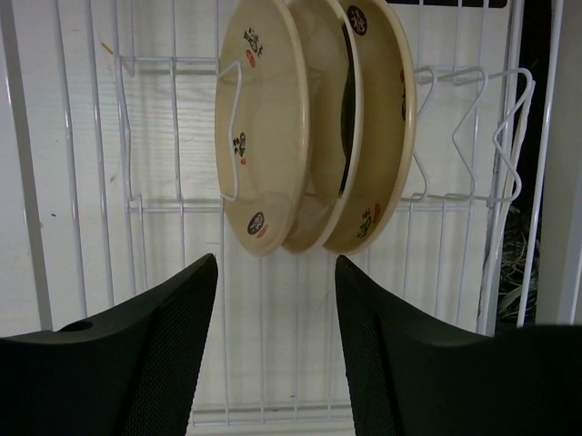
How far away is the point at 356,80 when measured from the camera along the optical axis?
148 mm

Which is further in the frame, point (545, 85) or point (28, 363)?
point (545, 85)

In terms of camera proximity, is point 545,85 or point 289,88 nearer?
point 289,88

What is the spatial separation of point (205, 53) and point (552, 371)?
300 millimetres

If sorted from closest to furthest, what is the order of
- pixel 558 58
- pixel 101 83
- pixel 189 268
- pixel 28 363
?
1. pixel 28 363
2. pixel 189 268
3. pixel 101 83
4. pixel 558 58

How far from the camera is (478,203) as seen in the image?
1.034 feet

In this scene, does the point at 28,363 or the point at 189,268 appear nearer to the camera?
the point at 28,363

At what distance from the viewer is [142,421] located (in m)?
0.08

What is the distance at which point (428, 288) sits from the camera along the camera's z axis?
326 millimetres

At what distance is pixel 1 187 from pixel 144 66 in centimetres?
15.3

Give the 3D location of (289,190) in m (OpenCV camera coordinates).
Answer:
(-0.001, -0.016, 0.168)

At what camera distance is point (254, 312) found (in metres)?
0.32

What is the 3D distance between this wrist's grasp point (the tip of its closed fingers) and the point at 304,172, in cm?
4.2

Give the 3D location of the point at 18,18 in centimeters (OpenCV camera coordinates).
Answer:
(-20.4, -15.4, 26.5)

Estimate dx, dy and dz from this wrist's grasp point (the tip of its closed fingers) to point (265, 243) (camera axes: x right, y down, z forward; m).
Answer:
(-0.008, -0.005, 0.053)

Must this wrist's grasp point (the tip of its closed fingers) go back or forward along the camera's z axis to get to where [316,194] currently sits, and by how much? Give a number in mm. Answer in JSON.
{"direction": "forward", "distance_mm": 32}

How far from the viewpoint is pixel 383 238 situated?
315 millimetres

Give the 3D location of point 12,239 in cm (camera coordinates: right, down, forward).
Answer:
(-23.3, 1.3, 29.4)

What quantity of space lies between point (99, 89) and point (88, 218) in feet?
0.34

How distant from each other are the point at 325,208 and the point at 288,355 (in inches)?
7.87

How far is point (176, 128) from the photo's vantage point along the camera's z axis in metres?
0.28

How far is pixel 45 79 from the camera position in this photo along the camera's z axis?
0.27m

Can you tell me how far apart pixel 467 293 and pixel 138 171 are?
31.2 cm

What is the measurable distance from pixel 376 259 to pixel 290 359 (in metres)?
0.12

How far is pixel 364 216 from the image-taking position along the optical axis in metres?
0.21

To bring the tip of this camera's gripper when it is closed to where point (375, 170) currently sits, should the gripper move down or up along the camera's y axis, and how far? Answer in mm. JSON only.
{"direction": "up", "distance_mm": 44}

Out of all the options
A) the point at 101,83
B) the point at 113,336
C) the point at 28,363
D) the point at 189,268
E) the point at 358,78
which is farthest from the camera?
the point at 101,83
